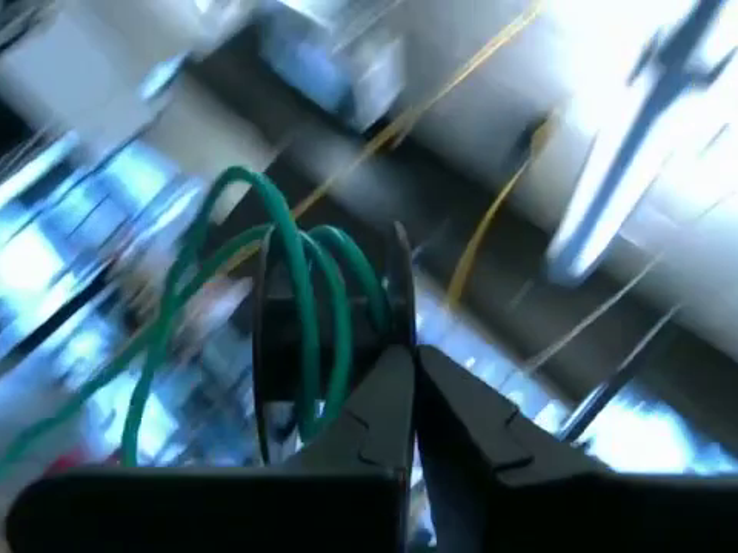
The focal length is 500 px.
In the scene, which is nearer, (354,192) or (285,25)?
(285,25)

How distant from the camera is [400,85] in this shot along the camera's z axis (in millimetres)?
3357

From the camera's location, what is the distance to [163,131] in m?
3.494

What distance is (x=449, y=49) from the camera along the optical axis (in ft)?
9.198

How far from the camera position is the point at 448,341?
143.63 inches

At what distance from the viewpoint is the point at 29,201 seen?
3439 millimetres

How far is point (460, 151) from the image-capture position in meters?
3.434

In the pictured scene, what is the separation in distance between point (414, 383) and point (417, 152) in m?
3.800

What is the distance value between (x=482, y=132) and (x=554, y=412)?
1.971 meters

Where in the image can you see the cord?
[309,361]

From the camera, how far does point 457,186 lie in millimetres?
3716

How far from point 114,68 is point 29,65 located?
0.520 metres

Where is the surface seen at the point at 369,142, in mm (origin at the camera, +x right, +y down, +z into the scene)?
(3, -1004, 3731)

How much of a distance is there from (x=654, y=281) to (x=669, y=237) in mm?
547

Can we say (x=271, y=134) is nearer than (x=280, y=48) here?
No

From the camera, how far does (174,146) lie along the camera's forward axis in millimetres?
3489

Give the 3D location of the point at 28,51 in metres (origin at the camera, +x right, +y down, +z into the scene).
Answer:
(-2.198, -1.453, 3.129)
